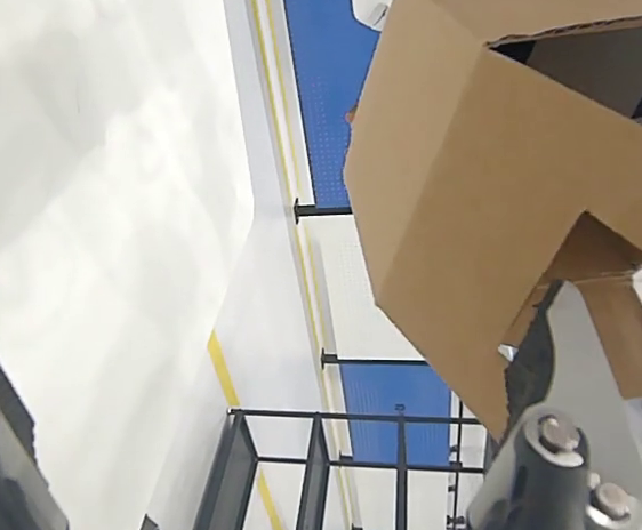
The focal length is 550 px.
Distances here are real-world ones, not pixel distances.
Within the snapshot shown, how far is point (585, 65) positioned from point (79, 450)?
329 mm

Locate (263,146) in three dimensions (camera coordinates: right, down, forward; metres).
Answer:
(-0.326, -0.665, 3.068)

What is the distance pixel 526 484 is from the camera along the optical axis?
0.077 metres

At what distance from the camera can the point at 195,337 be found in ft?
1.770

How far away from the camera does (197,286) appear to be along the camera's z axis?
1.787 feet

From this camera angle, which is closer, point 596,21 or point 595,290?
point 596,21

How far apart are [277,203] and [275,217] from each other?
0.108 m

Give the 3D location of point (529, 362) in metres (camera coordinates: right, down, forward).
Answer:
(0.040, 0.019, 0.110)

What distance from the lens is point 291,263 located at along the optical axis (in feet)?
11.656

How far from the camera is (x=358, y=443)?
3559mm

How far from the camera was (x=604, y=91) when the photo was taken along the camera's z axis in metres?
0.172

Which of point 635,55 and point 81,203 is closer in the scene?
point 635,55

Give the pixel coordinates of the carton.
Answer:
[505, 161]

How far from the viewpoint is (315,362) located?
4000 mm

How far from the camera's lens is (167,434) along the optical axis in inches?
18.47

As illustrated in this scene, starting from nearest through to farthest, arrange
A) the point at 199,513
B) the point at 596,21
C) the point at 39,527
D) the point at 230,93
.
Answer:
1. the point at 39,527
2. the point at 596,21
3. the point at 230,93
4. the point at 199,513

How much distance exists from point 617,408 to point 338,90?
10.569 feet

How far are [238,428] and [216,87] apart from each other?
1.991 metres
